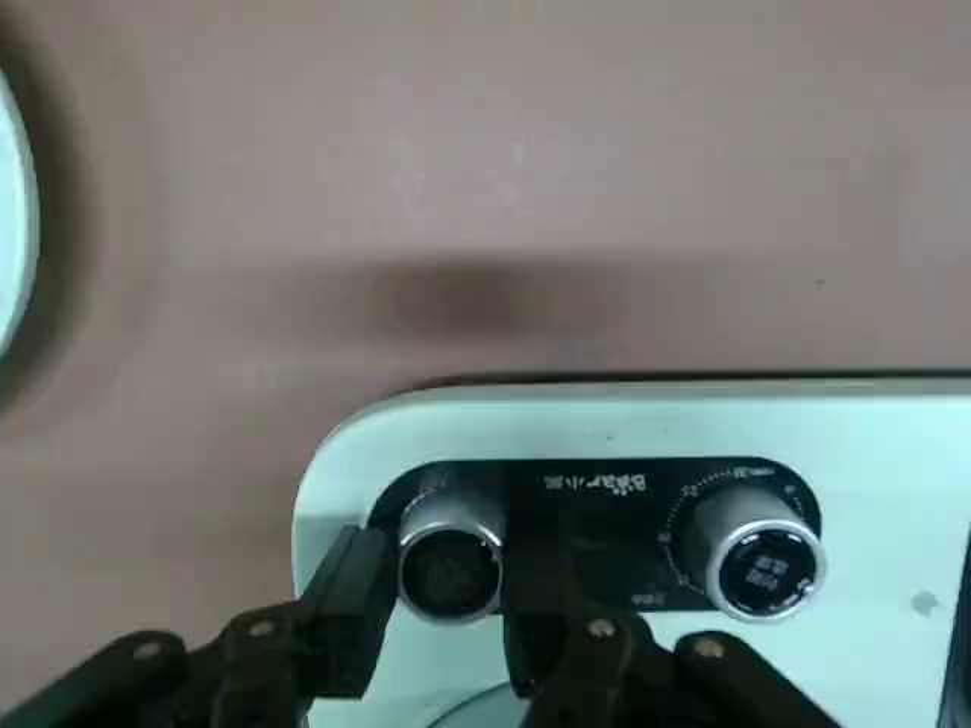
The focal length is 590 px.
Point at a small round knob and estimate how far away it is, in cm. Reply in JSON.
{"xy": [756, 560], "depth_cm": 15.3}
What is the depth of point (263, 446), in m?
0.224
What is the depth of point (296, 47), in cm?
19.5
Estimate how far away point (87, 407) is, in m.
0.220
